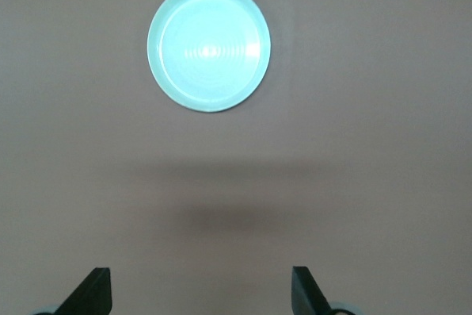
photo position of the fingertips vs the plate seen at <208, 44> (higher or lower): lower
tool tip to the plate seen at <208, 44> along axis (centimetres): 32.2
